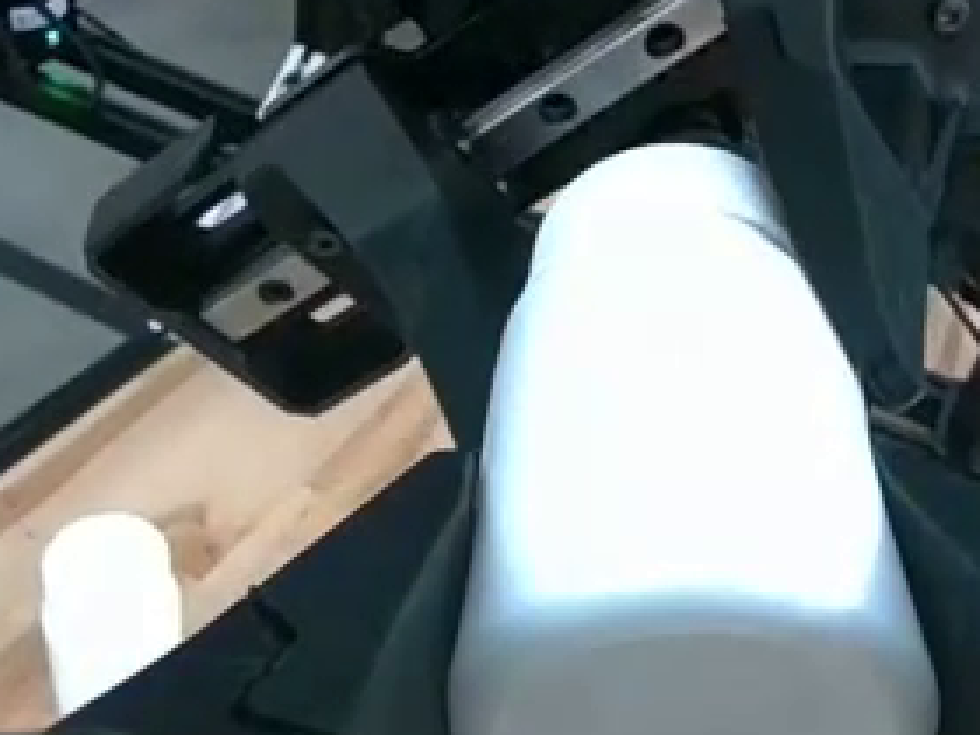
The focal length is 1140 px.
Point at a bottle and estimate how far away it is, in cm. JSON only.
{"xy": [698, 705], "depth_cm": 8.2}
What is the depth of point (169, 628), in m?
0.361
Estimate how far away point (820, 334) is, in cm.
10.5
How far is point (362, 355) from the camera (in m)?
0.215
